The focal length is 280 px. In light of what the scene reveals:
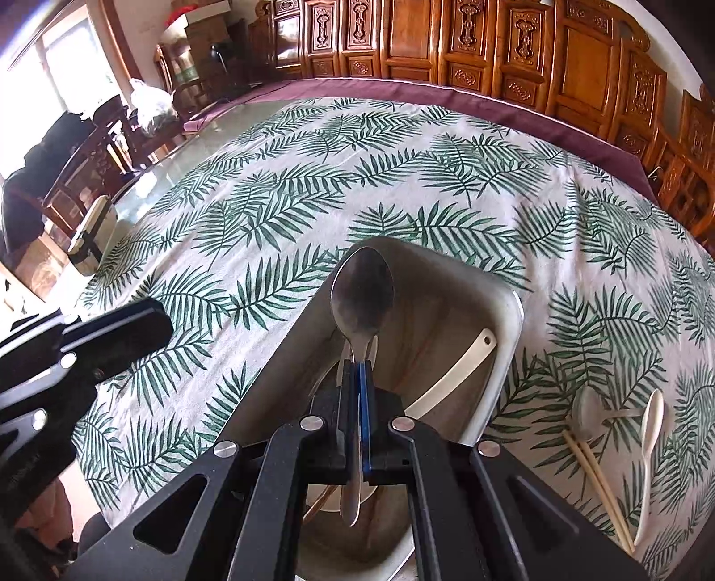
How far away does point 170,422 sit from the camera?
0.619 ft

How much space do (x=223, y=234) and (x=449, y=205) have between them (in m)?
0.262

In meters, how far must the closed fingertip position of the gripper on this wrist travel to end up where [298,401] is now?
0.081

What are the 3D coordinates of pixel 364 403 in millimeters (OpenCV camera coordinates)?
(3, 36, 94)

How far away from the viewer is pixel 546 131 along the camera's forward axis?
56.0 centimetres

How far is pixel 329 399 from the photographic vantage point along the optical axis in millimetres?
99

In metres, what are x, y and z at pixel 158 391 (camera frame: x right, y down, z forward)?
(-0.189, 0.086, 0.204)

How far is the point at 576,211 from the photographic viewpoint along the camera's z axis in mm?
243

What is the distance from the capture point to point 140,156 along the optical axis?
100.3 cm

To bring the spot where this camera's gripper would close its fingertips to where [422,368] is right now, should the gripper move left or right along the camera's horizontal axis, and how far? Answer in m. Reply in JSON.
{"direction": "right", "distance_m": 0.046}

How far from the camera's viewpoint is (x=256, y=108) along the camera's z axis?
22.27 inches

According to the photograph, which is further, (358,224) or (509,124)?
(509,124)

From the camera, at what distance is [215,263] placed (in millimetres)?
274

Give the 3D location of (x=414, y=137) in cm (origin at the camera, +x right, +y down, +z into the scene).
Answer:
(8.8, -24.8, 35.6)

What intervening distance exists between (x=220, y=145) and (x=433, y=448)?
0.625 metres

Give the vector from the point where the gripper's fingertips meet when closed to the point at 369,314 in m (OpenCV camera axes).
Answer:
(0.006, -0.030, 0.001)

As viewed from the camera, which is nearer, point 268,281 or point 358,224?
point 268,281

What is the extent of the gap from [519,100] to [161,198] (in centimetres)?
115.3

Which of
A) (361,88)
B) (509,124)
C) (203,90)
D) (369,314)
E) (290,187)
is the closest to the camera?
(369,314)

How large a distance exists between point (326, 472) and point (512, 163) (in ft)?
1.333

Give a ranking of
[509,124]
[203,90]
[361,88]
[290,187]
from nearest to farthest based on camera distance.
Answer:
[290,187], [509,124], [361,88], [203,90]

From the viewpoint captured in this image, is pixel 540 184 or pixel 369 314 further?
pixel 540 184

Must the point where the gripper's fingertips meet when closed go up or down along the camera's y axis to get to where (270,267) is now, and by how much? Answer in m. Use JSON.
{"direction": "up", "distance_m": 0.070}

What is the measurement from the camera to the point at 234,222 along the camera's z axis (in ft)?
1.007

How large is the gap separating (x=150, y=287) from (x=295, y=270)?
204 millimetres

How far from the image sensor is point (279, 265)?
0.256 m

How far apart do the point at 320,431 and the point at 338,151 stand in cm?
38.0
